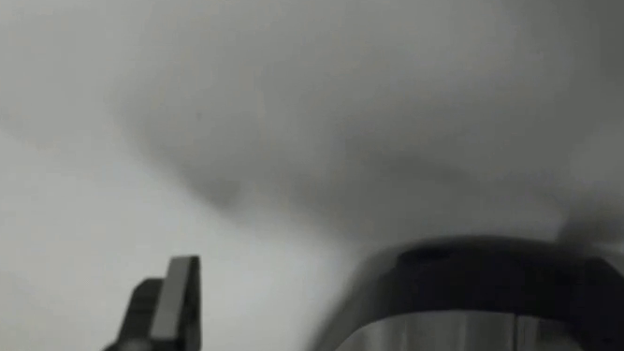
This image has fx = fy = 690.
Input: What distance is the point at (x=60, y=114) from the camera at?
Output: 16.3 centimeters
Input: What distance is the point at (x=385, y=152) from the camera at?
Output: 15.8 centimeters
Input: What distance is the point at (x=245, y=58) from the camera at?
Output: 13.9 centimeters
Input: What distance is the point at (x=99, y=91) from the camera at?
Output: 15.4 centimeters
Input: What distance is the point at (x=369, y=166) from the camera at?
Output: 16.3 centimeters
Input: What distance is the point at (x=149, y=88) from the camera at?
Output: 15.1 centimeters
